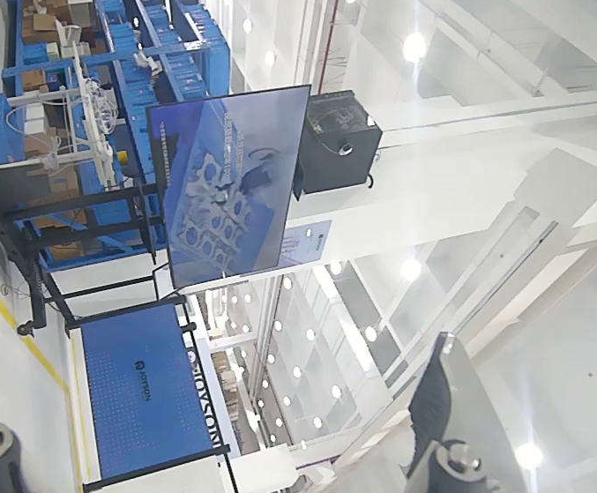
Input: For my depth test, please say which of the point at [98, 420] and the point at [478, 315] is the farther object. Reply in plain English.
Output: The point at [478, 315], it's more distant.
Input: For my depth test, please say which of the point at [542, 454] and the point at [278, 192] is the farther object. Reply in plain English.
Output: The point at [542, 454], it's more distant.
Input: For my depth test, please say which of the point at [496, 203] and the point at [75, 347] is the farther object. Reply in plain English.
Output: The point at [496, 203], it's more distant.
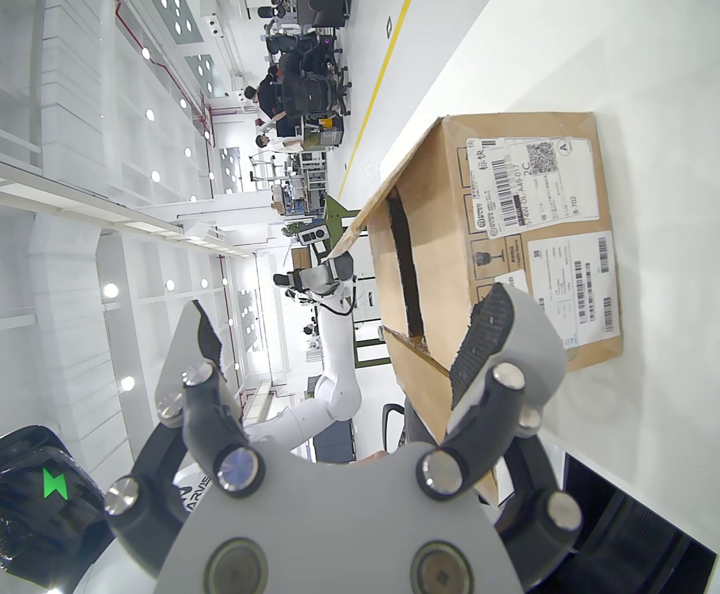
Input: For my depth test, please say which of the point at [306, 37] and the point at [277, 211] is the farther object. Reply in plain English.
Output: The point at [277, 211], it's more distant.
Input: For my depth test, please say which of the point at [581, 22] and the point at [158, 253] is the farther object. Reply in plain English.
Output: The point at [158, 253], it's more distant.
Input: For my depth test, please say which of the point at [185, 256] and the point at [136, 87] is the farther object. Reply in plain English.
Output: The point at [185, 256], it's more distant.
